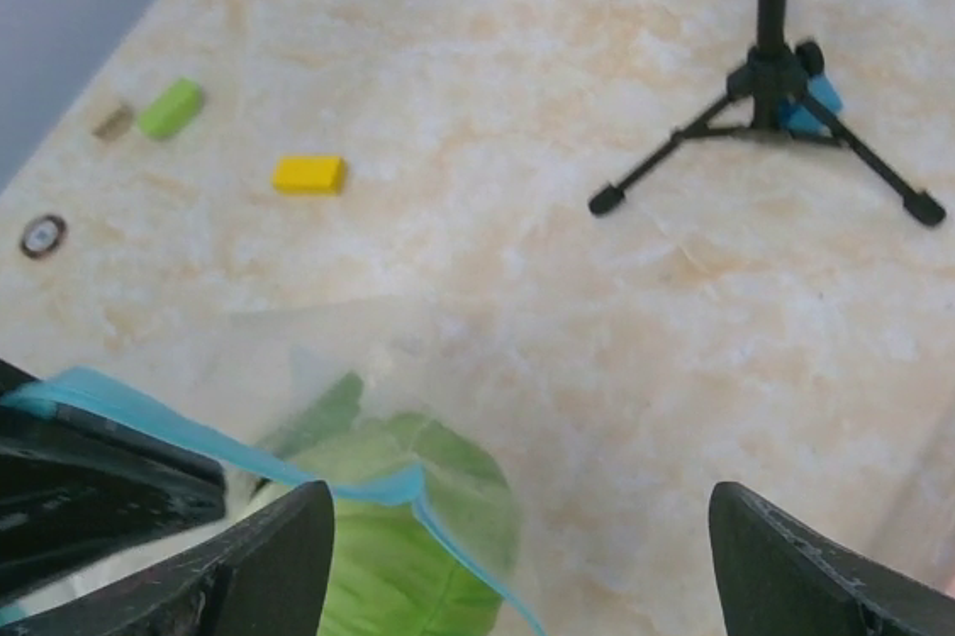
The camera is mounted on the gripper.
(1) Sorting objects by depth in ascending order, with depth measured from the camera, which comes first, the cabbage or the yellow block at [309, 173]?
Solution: the cabbage
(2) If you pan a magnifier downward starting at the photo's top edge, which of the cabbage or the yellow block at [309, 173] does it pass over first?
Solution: the yellow block
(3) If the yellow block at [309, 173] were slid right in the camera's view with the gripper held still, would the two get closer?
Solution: yes
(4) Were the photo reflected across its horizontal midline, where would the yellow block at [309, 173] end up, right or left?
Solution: left
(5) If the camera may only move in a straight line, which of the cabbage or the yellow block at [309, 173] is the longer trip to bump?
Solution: the yellow block
